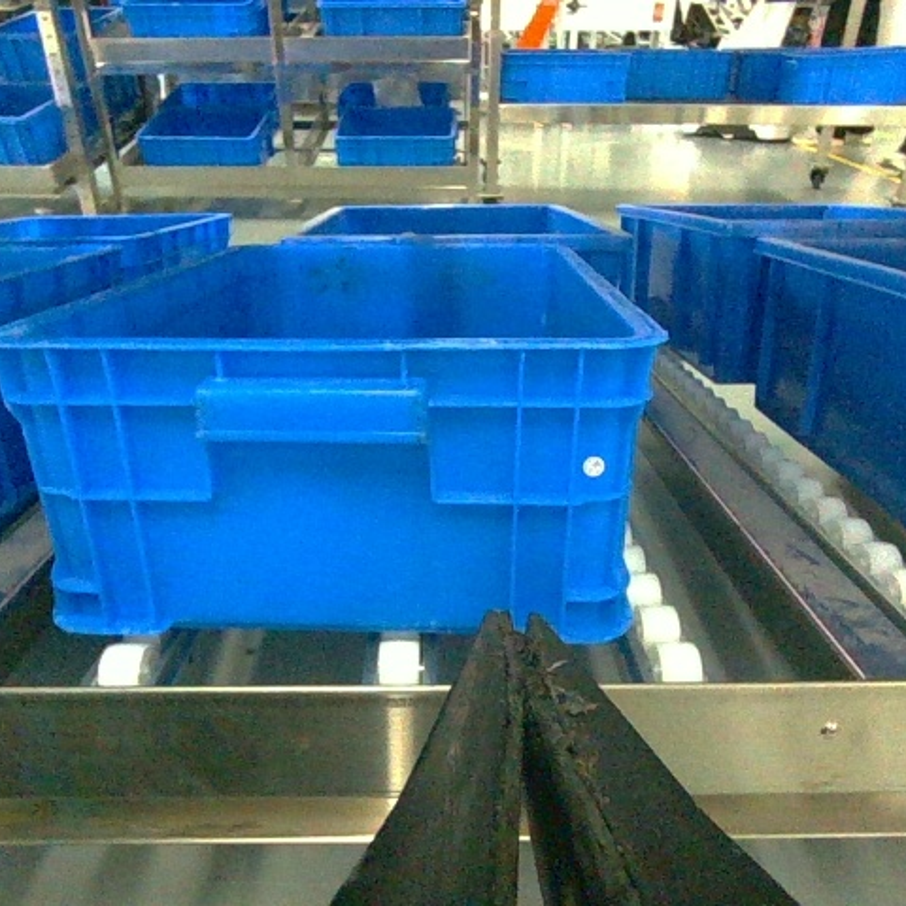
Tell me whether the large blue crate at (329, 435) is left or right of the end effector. Left.
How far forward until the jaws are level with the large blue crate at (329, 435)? 0.220 metres.
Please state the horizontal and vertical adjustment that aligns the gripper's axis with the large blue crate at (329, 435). Left 0.060 metres / down 0.083 metres.
